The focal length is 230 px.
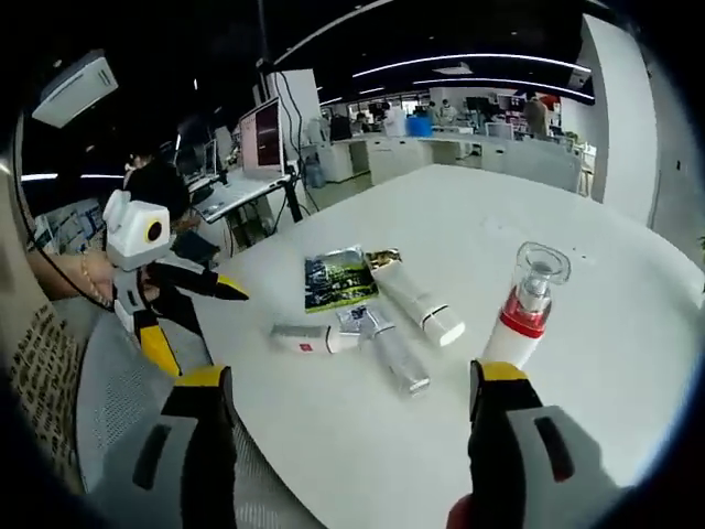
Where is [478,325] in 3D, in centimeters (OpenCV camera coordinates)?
(16.7, 8.2, 26.4)

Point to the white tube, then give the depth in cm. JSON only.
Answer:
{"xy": [419, 303], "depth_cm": 28.4}

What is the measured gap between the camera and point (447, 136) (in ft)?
7.60

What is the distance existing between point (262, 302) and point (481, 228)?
47.8 cm

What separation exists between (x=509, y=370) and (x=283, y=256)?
48.5cm

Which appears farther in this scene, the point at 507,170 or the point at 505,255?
the point at 507,170

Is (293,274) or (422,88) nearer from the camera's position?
(293,274)

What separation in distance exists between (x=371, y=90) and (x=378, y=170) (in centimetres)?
329.4

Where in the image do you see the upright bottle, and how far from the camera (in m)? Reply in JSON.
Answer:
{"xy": [527, 303], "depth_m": 0.114}

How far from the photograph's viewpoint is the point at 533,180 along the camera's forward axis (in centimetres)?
82.2

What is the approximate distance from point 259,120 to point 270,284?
1.740 ft

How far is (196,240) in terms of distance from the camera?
4.389 ft

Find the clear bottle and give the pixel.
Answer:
(394, 351)

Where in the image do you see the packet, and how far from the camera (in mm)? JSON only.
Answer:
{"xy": [337, 278], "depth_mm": 397}

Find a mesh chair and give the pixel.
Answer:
[110,402]

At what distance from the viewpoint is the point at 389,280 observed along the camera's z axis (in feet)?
1.16

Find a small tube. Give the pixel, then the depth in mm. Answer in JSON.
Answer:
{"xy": [306, 337], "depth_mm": 267}

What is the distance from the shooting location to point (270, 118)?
53.8cm

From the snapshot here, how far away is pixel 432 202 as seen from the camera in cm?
62.5

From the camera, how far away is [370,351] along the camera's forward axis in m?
0.27

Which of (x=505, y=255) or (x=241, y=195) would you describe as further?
(x=241, y=195)

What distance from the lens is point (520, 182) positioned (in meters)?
0.71

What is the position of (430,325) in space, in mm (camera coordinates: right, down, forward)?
(93, 73, 256)
